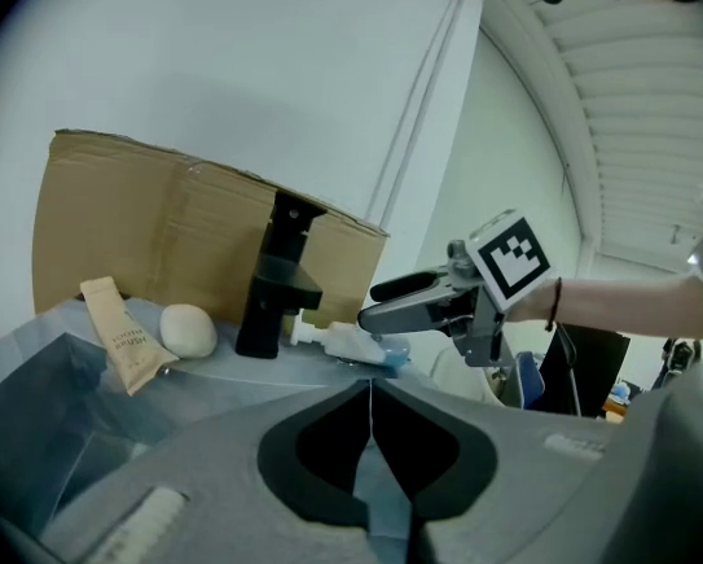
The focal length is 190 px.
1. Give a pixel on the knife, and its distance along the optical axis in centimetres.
I can't find the knife in this picture.
2. Point to the bottle, then give the depth in centimetres.
x=350, y=341, 24.7 centimeters
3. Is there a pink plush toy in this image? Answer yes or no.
No
4. Could you estimate how far pixel x=260, y=272 is from the camera, in centimetres?
The depth of pixel x=260, y=272 is 10.3 centimeters.
